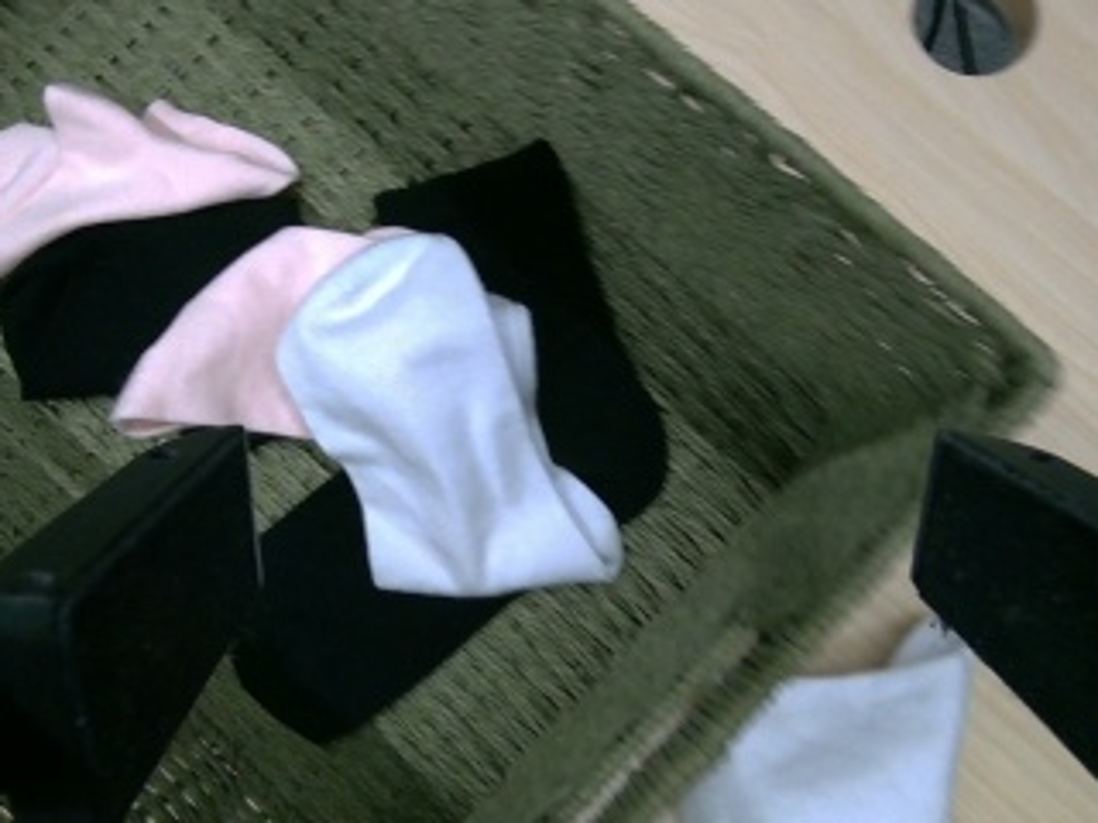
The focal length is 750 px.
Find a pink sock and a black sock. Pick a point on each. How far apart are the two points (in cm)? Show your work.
Pink sock: at (111, 166), depth ~ 28.4 cm
Black sock: at (101, 289), depth ~ 28.8 cm
Gap in the image plane ~ 4.7 cm
Depth gap = 28.8 - 28.4 = 0.4 cm
Total distance = sqrt(gap in the image plane**2 + depth gap**2) = sqrt(4.7**2 + 0.4**2) = 4.7 cm
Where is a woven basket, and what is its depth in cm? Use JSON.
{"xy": [818, 341], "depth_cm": 24.0}
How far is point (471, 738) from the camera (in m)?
0.280
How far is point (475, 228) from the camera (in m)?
0.285
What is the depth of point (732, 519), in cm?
28.1
